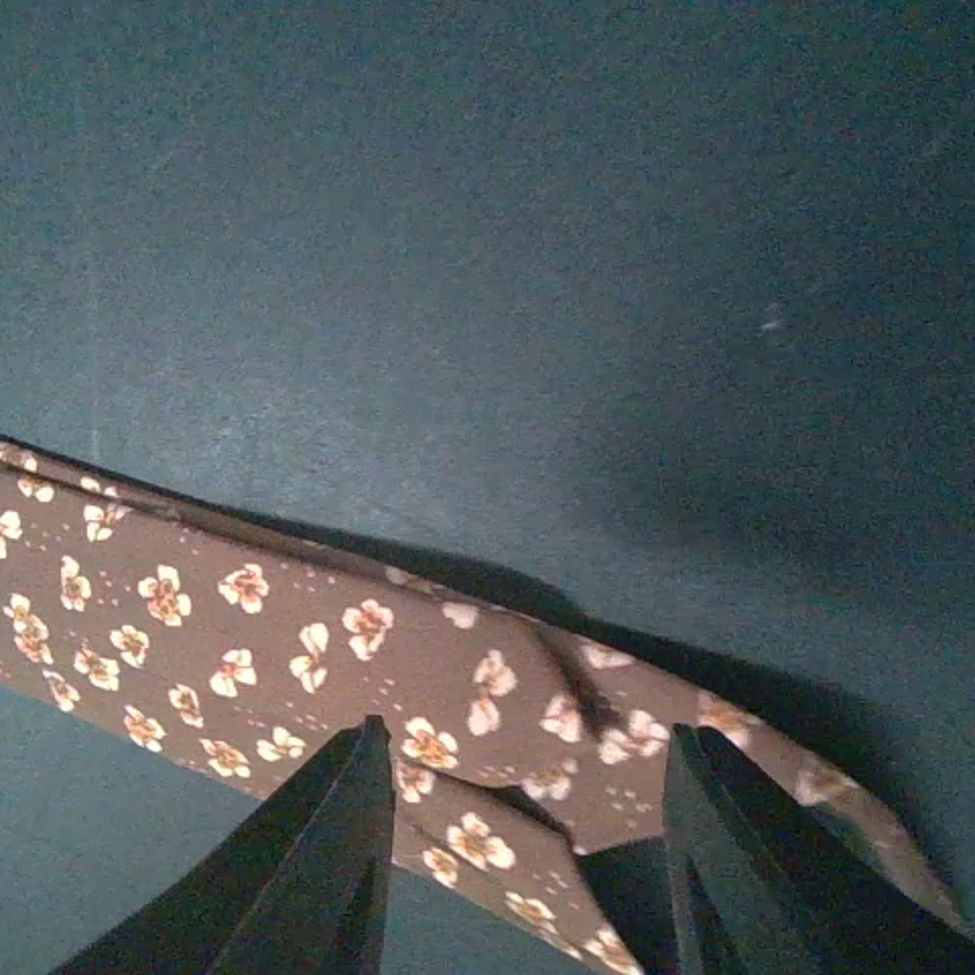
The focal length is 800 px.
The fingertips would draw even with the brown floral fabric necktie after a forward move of 4.7 centimetres.
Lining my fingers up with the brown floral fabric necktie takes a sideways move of 5.9 centimetres to the left.
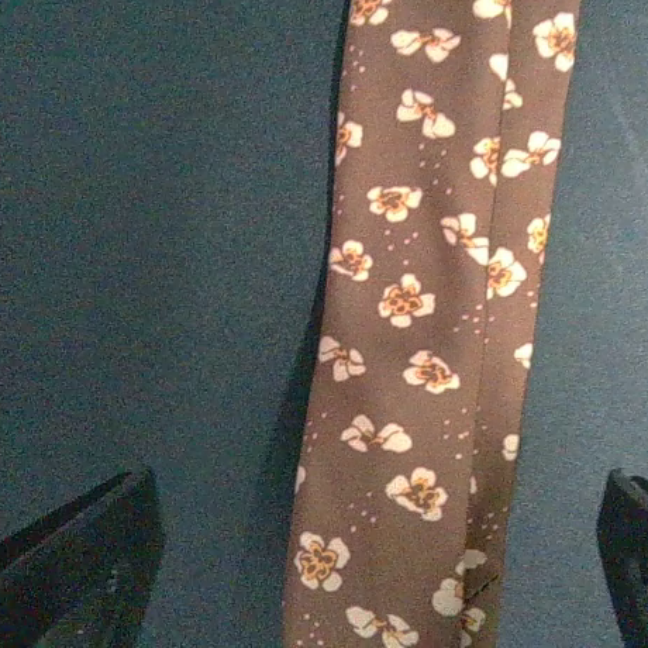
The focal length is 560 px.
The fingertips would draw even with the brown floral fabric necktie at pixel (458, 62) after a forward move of 4.7 centimetres.
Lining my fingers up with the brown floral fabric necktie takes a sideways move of 1.5 centimetres to the right.
